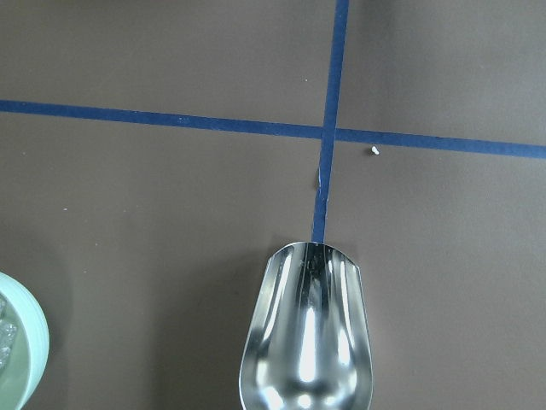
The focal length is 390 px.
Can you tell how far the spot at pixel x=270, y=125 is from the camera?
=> The depth is 324 mm.
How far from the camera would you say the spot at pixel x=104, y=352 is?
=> The camera is 337 mm from the spot at pixel x=104, y=352.
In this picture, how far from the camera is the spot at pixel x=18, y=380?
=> The camera is 300 mm from the spot at pixel x=18, y=380.
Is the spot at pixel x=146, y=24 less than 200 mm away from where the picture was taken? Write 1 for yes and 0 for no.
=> 0
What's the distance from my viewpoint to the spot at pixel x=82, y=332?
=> Somewhere near 338 mm.
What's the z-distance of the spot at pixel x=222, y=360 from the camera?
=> That's 330 mm.
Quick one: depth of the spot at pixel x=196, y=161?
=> Around 329 mm.
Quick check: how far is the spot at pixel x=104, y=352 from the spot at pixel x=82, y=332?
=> Straight line: 26 mm.
